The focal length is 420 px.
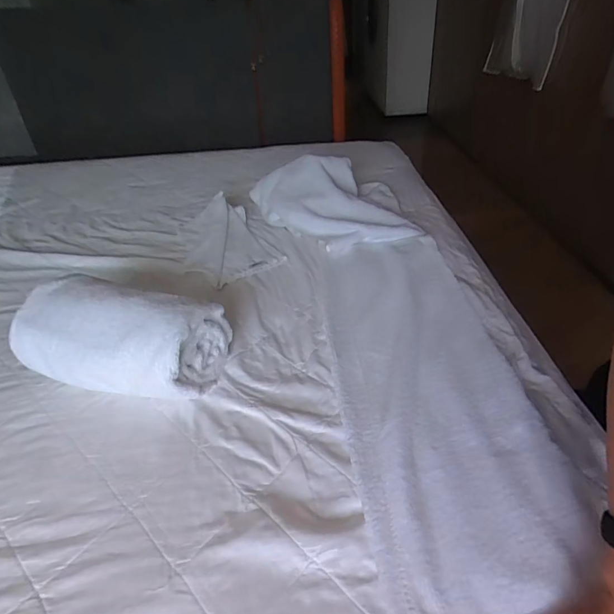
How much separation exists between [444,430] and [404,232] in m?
0.500

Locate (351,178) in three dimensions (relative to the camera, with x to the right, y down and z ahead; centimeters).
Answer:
(11.3, -31.3, 103.7)

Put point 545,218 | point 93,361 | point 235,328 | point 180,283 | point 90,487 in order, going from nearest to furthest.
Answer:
1. point 90,487
2. point 93,361
3. point 235,328
4. point 180,283
5. point 545,218

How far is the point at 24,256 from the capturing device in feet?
3.301

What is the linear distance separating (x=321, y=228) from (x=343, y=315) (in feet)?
0.843

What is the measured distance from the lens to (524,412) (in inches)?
21.07

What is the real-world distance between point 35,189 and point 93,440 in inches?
39.96

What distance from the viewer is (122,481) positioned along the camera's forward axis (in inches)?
21.02

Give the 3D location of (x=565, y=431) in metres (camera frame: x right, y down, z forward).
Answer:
(0.355, 0.170, 0.548)

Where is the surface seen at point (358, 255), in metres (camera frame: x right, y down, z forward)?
(0.112, -0.107, 0.884)

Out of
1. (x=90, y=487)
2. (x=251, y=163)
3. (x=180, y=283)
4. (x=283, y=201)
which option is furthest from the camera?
(x=251, y=163)

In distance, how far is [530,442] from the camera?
19.73 inches

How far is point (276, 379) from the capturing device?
65.2 cm

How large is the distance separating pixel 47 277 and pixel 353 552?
84.8 cm

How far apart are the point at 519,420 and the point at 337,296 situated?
381 millimetres

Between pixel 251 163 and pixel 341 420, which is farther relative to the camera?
pixel 251 163

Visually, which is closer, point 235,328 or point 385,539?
point 385,539

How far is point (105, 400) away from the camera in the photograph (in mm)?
653

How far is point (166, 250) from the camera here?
988mm

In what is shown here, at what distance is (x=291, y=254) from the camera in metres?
0.944

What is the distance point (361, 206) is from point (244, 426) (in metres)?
0.563

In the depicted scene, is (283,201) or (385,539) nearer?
(385,539)

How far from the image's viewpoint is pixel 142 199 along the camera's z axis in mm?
1205
